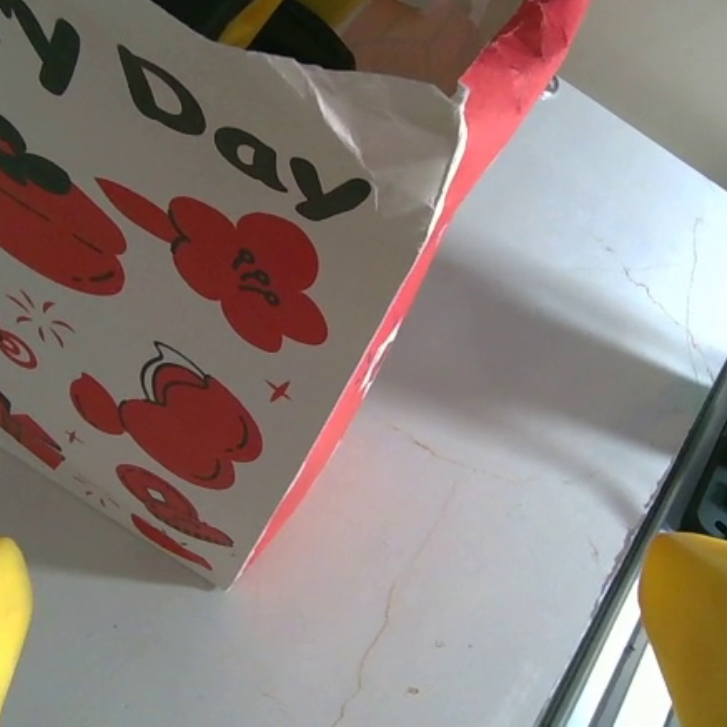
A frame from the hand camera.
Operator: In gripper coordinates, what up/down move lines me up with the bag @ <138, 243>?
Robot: 2.8 centimeters up
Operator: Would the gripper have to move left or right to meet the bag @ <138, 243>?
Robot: Left
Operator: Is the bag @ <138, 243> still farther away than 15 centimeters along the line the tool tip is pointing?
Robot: No
